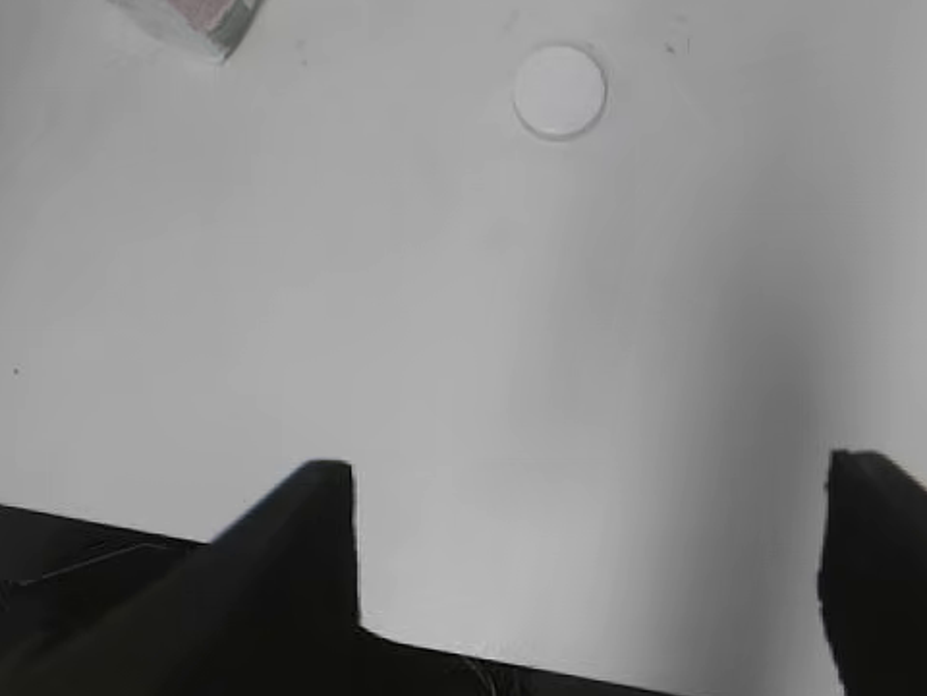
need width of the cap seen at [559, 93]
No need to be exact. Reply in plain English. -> 4 cm or so.
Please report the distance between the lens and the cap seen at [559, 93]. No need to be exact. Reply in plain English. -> Around 40 cm.
